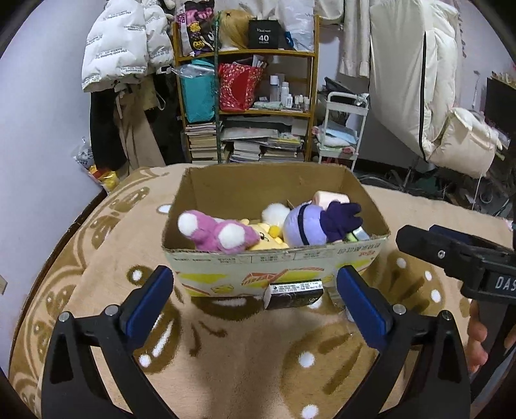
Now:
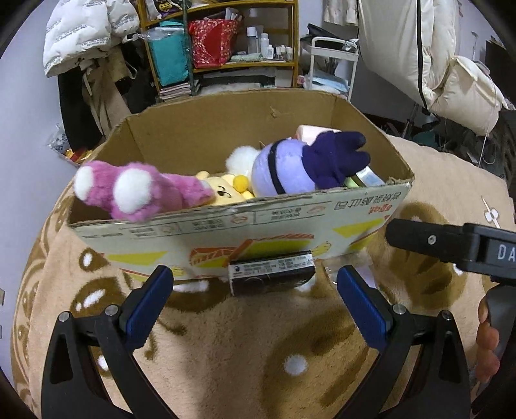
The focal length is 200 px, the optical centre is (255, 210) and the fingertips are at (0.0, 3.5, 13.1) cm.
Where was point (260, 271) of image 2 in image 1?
[289, 290]
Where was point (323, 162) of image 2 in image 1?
[332, 223]
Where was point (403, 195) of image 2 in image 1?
[383, 245]
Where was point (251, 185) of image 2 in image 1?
[282, 234]
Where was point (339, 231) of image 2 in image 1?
[339, 266]
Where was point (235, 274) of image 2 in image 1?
[274, 291]
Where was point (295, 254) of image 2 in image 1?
[311, 280]
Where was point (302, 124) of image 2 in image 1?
[319, 190]
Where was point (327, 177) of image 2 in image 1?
[334, 232]
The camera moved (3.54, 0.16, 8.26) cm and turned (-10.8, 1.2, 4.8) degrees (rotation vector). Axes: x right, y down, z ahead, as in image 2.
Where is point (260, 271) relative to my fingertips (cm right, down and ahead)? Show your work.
Same point in image 1: (289, 290)
Lens distortion: too large to triangulate
Depth by eye ≈ 13.8 cm
Right of the camera ≈ 0.4 cm
Down from the camera ≈ 4.4 cm
Offset = (right, down, depth) − fingertips = (0.4, 4.4, 13.8) − (0.0, 3.5, 13.1) = (0.4, 0.9, 0.7) cm
Between the fingers? maybe
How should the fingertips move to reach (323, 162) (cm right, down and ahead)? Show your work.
Same point in image 1: (332, 223)
Lens distortion: too large to triangulate
Depth by eye ≈ 13.2 cm
Right of the camera ≈ 4.8 cm
Down from the camera ≈ -3.4 cm
Offset = (right, down, depth) − fingertips = (4.8, -3.4, 13.2) − (0.0, 3.5, 13.1) = (4.8, -6.9, 0.1) cm
Between the fingers? no
